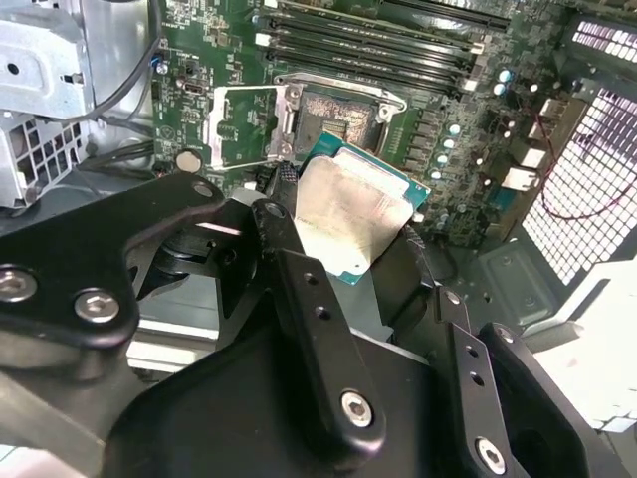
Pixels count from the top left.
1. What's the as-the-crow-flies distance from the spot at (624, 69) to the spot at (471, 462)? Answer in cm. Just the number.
25.0
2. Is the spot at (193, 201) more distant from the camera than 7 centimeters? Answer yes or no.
Yes
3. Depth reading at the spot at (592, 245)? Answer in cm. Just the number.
24.2
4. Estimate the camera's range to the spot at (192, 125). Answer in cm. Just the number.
31.6
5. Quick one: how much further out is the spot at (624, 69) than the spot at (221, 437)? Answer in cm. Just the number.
16.2
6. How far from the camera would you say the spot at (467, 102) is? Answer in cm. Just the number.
29.9
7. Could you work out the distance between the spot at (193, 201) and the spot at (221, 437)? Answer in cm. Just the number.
5.7
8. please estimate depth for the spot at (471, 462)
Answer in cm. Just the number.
6.2
